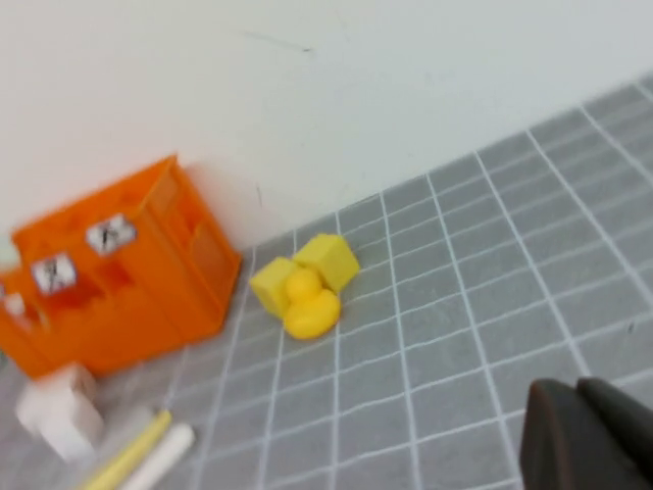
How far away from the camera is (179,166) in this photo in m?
0.629

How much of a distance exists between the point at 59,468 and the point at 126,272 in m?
0.166

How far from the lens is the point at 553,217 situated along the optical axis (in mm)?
466

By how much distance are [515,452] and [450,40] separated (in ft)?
1.287

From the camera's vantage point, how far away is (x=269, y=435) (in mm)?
406

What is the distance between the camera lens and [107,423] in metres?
0.507

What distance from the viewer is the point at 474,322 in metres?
0.409

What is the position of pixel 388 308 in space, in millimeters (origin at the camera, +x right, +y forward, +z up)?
(53, 460, -43)

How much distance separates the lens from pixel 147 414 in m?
0.492

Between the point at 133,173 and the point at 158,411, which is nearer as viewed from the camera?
the point at 158,411

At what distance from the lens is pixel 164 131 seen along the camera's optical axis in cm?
62.6

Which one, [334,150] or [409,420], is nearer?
[409,420]

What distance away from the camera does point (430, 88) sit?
1.947 ft

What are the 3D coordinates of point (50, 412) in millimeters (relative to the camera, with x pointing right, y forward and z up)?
(-214, 496, -129)

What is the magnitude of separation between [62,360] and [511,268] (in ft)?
1.364

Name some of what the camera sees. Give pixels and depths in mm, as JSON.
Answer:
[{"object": "holder", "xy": [113, 277], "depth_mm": 546}]

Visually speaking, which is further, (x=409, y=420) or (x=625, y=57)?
(x=625, y=57)

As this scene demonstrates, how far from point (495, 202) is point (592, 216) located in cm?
8.6
